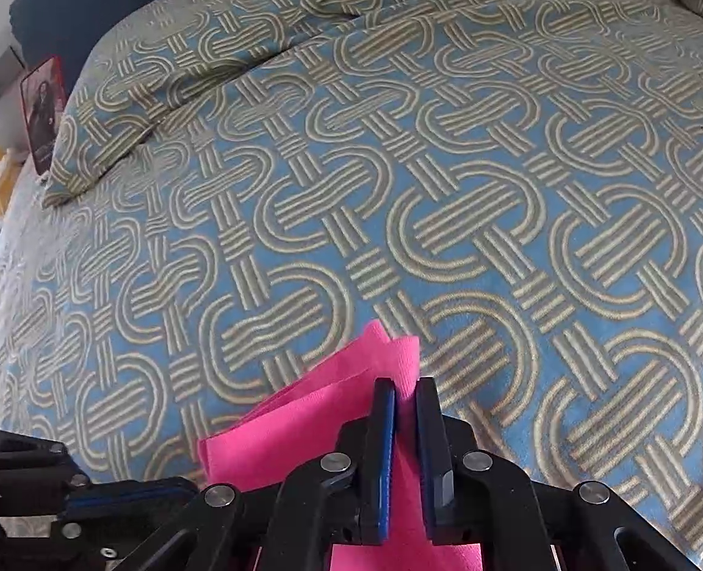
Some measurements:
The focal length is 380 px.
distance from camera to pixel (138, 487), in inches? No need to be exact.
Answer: 4
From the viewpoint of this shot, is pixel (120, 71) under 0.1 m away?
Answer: no
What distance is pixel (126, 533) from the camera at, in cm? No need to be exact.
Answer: 9
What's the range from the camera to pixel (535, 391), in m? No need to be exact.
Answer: 0.14
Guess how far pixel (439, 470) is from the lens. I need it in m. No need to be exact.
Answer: 0.07
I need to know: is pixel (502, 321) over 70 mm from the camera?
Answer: yes
